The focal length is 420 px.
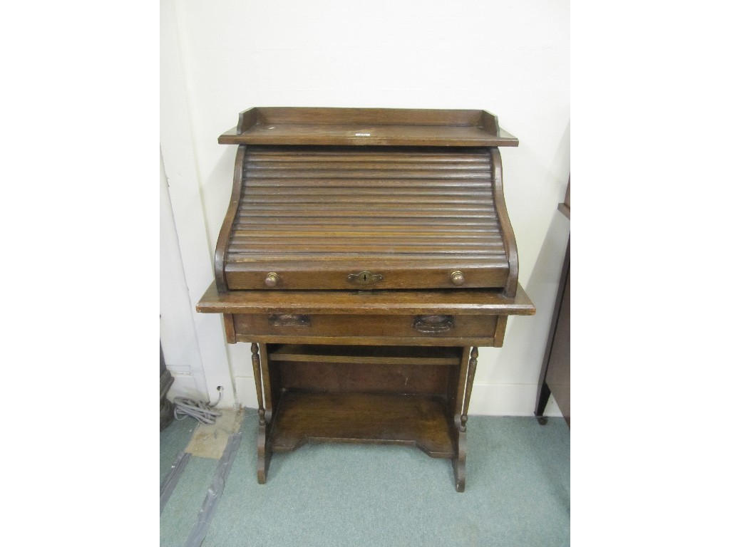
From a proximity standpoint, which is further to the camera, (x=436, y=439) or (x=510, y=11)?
(x=436, y=439)

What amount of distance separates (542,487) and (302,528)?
100cm

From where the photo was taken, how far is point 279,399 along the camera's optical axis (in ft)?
6.65

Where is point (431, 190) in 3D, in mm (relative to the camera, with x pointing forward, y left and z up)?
(1416, -223, 278)

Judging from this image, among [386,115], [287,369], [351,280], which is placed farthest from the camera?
[287,369]

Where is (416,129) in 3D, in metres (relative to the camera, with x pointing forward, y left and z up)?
(1.54, -0.19, 0.52)

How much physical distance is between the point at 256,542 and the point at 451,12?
6.65 ft

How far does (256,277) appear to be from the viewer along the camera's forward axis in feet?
4.23

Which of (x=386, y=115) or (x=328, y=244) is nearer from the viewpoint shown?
(x=328, y=244)

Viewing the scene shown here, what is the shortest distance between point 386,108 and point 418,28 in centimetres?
28

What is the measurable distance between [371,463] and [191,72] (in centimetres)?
174

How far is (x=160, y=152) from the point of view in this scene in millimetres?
1628

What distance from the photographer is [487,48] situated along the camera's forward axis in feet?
4.93

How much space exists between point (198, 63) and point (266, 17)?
0.98ft

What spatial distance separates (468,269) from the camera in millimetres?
1280

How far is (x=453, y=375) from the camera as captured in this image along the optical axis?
189cm

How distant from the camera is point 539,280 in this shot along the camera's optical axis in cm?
187

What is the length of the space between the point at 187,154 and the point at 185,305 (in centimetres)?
69

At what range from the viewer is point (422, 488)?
5.76ft

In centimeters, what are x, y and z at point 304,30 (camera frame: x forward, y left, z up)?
(149, 21, 86)

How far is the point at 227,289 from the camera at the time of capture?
130 cm

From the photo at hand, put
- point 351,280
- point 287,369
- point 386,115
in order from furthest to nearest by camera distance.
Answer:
point 287,369
point 386,115
point 351,280

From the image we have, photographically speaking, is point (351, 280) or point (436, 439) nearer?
point (351, 280)
